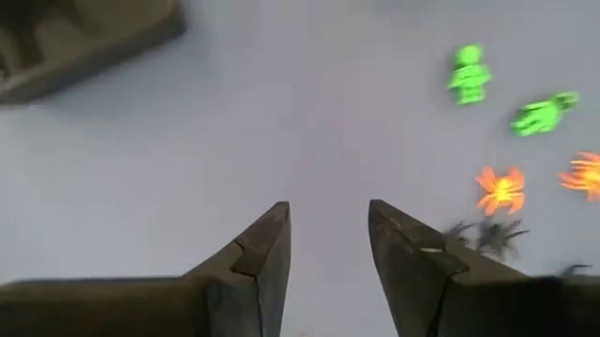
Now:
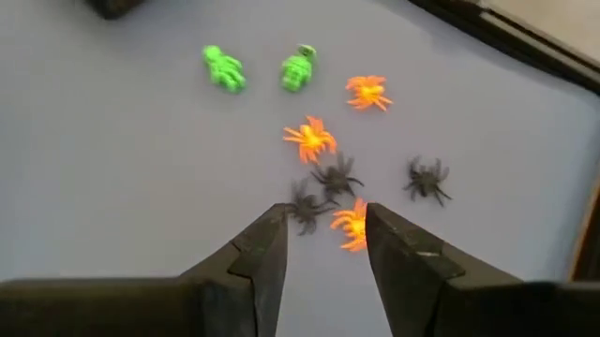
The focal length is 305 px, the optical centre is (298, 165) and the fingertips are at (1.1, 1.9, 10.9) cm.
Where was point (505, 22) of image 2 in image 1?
out of view
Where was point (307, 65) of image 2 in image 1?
[554, 118]
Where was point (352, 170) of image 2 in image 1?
[516, 237]
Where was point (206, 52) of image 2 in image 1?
[462, 55]
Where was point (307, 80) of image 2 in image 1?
[541, 131]
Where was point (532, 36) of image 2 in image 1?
out of view
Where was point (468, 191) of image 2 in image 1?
out of view
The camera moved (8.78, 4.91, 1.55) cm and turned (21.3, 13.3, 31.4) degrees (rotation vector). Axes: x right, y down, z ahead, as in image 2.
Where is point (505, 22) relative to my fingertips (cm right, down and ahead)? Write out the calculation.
Match in image 1: out of view, so can't triangulate
Depth ≈ 23.5 cm
Right of the camera ≈ 16.1 cm
Down from the camera ≈ -11.2 cm
From the fingertips = (right, down, depth) - fingertips = (16.1, -11.2, 23.5) - (1.1, 1.9, 10.9) = (15.0, -13.1, 12.6) cm
Would closing now pinch that exact spot? no
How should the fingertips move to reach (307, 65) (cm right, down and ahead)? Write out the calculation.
Match in image 1: (554, 118)
Lens distortion: small
Corrected for the turn = (554, 118) rotated by (-21.3, -13.3, -31.4) degrees = (423, 138)
Shift in x = 423 - 307 = 116 px
Pixels from centre = 423 - 298 = 125 px
Depth = (focal length * move right - pixels from centre * move ahead) / shift = (305 * 8.78 - 125 * 1.55) / 116 = (2677.9 - 193.75) / 116 = 2484.15 / 116 = 21.4 cm
Right of the camera = (x - centre x) * depth / focal length = (307 - 298) * 21.4 / 305 = 0.6 cm
Down from the camera = (y - centre y) * depth / focal length = (65 - 165) * 21.4 / 305 = -7.0 cm
From the fingertips = (right, down, depth) - fingertips = (0.6, -7.0, 21.4) - (1.1, 1.9, 10.9) = (-0.5, -8.9, 10.5) cm
Would closing now pinch that exact spot? no
